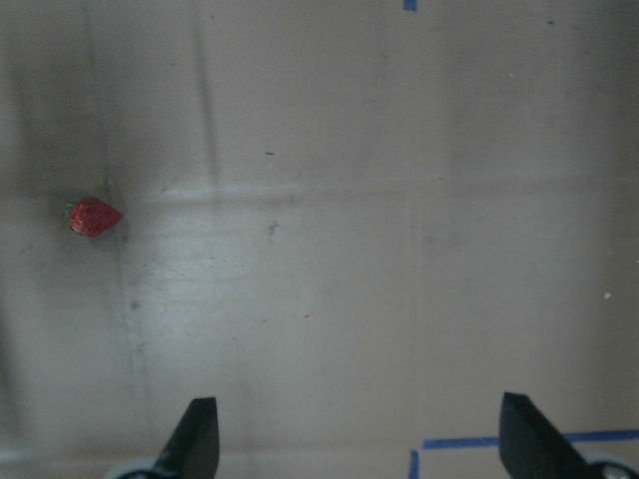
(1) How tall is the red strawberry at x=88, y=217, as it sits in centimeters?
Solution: 2.3
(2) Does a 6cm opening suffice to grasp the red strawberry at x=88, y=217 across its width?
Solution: yes
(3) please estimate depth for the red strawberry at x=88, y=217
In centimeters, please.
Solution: 36.6
